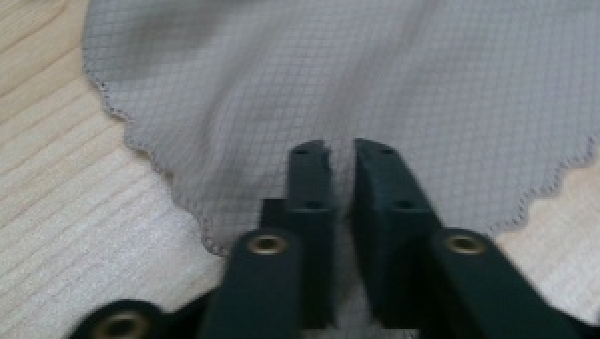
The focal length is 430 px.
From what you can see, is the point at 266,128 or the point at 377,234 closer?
the point at 377,234

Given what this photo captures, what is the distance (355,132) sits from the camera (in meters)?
0.102

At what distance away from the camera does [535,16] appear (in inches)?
4.69

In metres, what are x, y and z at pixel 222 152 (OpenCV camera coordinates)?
(-0.018, -0.004, 0.100)

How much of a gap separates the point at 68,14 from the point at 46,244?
7.6 cm

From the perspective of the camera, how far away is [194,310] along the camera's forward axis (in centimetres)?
6.5

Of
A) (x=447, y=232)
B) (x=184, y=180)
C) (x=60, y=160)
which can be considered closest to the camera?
(x=447, y=232)

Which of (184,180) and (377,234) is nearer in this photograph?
(377,234)

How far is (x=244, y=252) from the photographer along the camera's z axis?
0.225 ft

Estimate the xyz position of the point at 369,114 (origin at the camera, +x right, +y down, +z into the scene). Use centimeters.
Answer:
(1.7, -1.3, 10.4)

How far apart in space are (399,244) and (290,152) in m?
0.031

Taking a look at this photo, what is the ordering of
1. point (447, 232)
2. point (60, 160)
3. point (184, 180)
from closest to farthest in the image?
point (447, 232) → point (184, 180) → point (60, 160)

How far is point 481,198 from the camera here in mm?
97

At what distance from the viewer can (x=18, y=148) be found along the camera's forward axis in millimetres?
123

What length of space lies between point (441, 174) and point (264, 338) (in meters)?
0.062

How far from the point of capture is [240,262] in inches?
2.62

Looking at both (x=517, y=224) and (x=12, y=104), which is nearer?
(x=517, y=224)

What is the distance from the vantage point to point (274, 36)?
11.7 centimetres

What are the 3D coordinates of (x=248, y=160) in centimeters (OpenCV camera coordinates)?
(-1.2, -0.2, 10.0)

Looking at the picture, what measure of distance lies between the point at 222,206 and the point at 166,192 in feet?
0.069

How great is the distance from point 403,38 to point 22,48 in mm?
119

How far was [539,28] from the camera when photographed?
0.385ft
